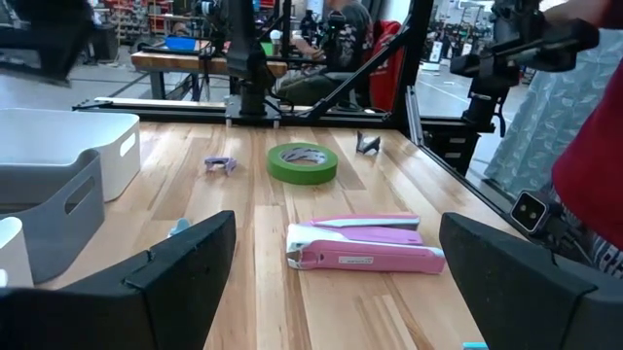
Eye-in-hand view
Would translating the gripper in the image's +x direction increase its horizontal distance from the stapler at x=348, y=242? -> nope
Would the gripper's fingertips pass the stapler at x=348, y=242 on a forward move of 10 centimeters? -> nope
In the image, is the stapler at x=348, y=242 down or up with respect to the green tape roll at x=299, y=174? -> down
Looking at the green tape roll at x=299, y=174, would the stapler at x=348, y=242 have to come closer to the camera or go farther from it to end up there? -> farther
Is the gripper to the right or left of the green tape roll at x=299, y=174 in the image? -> right
